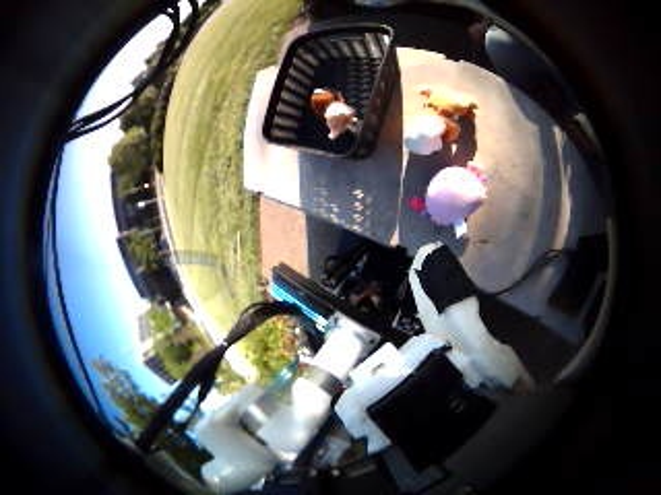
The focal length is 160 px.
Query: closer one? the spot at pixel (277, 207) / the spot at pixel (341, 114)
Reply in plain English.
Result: That's the spot at pixel (341, 114).
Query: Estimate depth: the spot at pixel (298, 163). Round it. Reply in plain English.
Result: Depth: 50 cm.
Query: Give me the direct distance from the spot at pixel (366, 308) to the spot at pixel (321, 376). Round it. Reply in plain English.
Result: Around 33 cm.
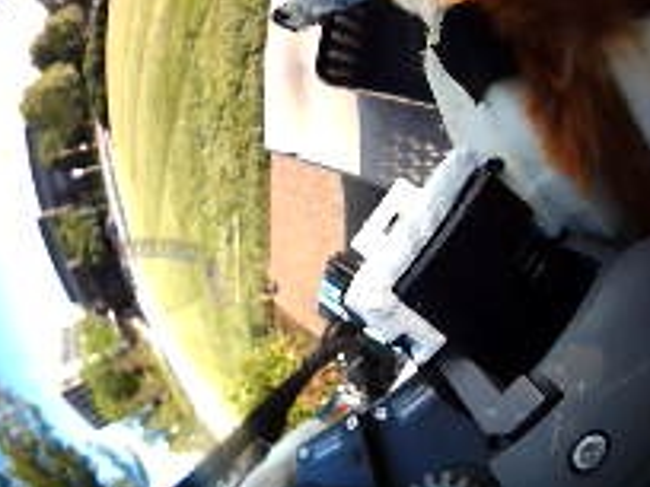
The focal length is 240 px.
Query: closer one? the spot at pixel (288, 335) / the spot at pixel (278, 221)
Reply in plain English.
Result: That's the spot at pixel (278, 221).
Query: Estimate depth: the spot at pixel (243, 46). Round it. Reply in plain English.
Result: Depth: 131 cm.
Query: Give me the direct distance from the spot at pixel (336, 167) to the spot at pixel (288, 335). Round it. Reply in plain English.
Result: Around 200 cm.
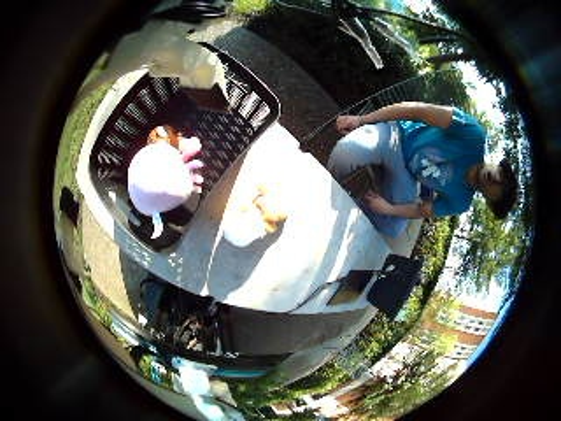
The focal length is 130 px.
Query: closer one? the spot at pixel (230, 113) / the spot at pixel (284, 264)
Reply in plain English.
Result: That's the spot at pixel (230, 113).
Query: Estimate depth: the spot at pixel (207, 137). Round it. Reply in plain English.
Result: Depth: 28 cm.
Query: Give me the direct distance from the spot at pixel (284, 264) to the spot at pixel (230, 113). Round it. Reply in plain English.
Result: Around 49 cm.
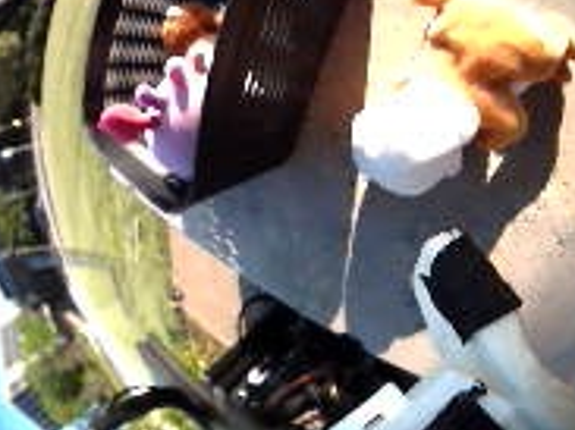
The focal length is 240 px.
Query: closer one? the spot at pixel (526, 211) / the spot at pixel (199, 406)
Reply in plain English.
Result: That's the spot at pixel (526, 211).
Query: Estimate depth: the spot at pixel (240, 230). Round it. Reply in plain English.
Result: Depth: 37 cm.
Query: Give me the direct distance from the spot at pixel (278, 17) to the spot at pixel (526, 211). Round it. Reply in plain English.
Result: Around 26 cm.
